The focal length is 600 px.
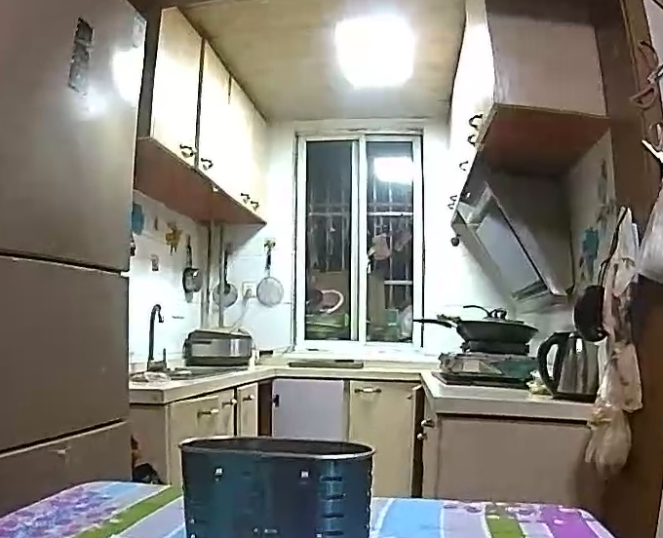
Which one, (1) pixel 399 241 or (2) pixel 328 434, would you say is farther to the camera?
(1) pixel 399 241

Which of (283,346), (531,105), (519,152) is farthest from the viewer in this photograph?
(283,346)

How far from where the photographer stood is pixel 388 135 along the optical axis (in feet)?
12.269

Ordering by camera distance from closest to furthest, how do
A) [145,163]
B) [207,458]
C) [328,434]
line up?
[207,458] → [145,163] → [328,434]

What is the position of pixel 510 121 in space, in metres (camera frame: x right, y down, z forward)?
(0.560, -0.495, 1.831)

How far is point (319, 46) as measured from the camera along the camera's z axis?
9.051ft

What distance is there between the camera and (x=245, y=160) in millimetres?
3203

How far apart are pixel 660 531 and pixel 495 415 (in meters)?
0.559

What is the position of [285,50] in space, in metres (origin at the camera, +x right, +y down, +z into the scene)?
(-0.205, -1.085, 2.801)

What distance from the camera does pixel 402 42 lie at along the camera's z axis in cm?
268.8

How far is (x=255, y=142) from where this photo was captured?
134.15 inches

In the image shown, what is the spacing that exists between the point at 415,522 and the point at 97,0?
125.5 cm

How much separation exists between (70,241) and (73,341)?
20.5cm

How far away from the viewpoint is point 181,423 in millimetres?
1822

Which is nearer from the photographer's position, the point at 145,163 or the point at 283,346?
the point at 145,163

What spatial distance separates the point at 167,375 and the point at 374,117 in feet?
7.221

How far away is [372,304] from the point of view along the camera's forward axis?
369.9cm

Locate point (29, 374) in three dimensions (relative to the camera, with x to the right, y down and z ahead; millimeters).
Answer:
(-547, 167, 985)

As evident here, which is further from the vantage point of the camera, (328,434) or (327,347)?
(327,347)

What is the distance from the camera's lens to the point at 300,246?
12.191 ft

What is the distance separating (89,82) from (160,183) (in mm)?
1475

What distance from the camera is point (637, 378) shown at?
1.358 m

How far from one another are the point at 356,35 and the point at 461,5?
1.746 ft
